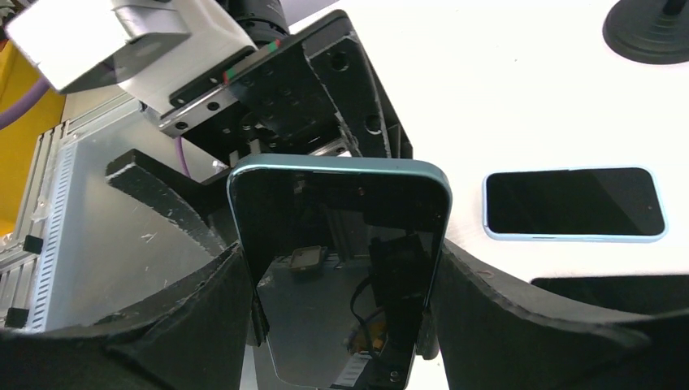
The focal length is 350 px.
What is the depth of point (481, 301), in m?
0.089
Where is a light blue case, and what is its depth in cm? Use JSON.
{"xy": [498, 236], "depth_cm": 35.0}
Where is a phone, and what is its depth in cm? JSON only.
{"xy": [340, 217], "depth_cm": 11.5}
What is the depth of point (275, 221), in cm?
11.7
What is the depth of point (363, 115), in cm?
15.6
